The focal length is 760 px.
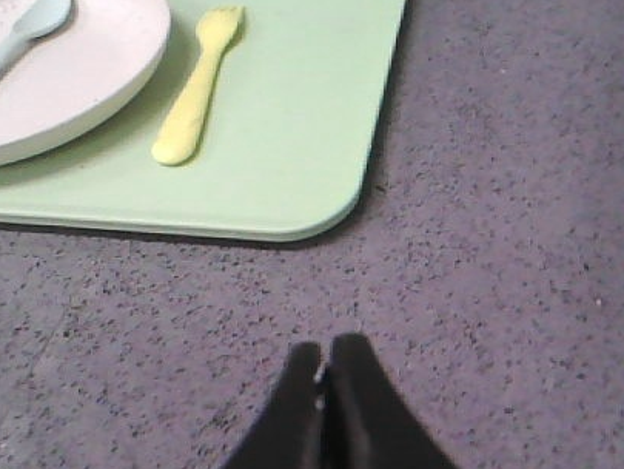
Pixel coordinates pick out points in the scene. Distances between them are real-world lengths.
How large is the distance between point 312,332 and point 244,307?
0.106 ft

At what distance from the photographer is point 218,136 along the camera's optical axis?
0.399 m

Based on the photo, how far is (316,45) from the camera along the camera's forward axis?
452 mm

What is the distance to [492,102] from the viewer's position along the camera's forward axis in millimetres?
396

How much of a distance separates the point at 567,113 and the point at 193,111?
0.644ft

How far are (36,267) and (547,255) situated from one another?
0.227m

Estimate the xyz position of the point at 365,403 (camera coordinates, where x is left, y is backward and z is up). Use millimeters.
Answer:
(-7, -93, -20)

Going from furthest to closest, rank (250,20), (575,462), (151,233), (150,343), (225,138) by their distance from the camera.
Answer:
(250,20) → (225,138) → (151,233) → (150,343) → (575,462)

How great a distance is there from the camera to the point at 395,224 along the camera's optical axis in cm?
34.2

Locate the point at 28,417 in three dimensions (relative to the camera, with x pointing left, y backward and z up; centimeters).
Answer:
(10.7, -29.5, -6.9)

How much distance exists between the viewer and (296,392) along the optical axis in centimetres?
9.6

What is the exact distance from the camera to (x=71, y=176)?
38.9 cm

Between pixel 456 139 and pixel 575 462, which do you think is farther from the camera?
pixel 456 139

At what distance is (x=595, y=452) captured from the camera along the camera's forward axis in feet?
0.849

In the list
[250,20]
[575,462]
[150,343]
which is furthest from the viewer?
[250,20]

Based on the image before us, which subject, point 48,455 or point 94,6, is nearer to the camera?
point 48,455

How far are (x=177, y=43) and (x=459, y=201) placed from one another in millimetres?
221

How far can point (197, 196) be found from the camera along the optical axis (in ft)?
1.208

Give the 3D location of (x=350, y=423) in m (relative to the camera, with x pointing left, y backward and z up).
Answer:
(-0.004, -0.089, -0.022)

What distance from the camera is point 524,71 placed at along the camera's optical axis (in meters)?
0.413

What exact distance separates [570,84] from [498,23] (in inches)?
2.87

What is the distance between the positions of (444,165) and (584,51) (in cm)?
12.4

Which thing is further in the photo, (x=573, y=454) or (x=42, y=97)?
(x=42, y=97)
